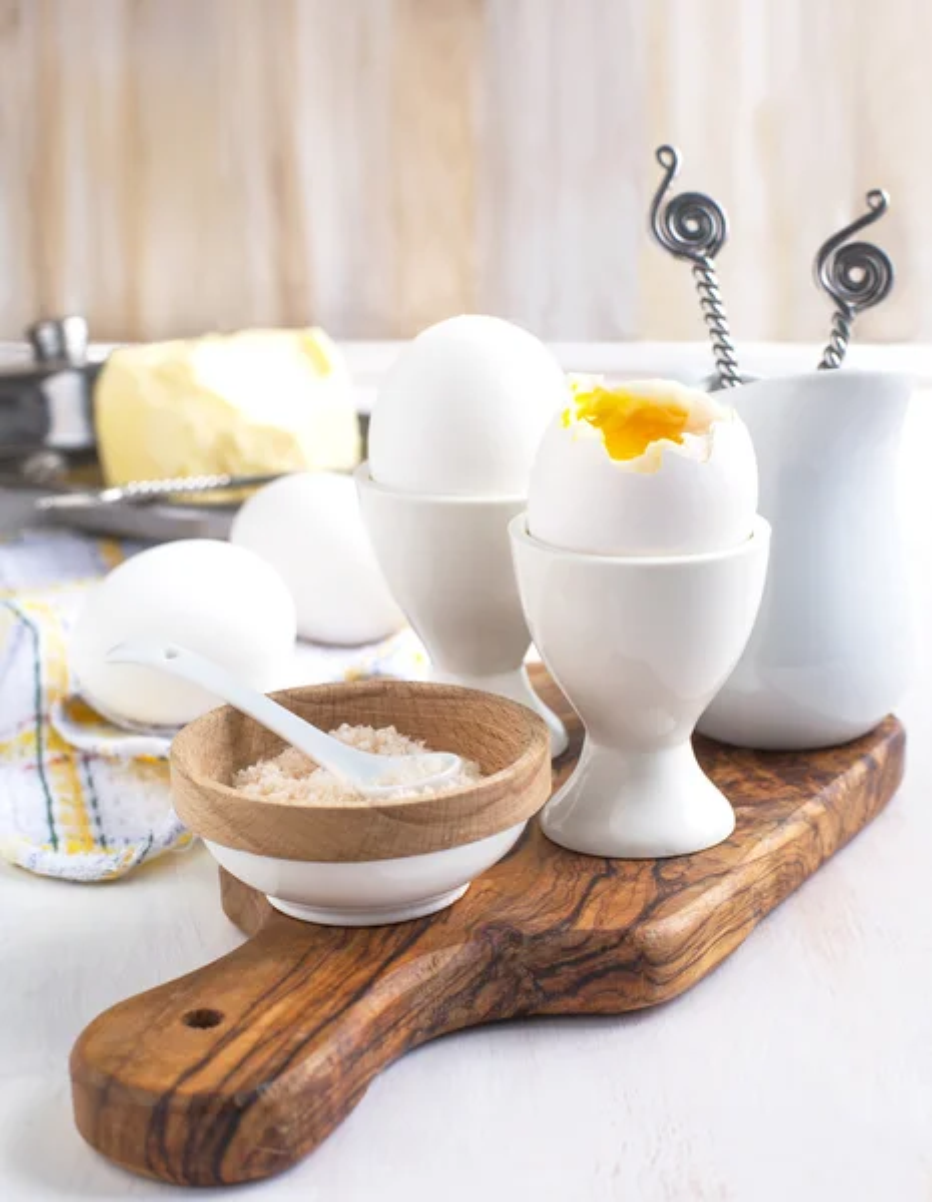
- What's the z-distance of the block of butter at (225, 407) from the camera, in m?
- approx. 0.746 m
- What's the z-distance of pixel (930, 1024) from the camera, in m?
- approx. 0.414 m
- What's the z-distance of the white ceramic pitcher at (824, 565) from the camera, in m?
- approx. 0.502 m
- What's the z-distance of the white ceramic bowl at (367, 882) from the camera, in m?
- approx. 0.408 m
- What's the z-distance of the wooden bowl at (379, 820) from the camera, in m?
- approx. 0.398 m
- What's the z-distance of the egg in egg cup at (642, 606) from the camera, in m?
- approx. 0.429 m
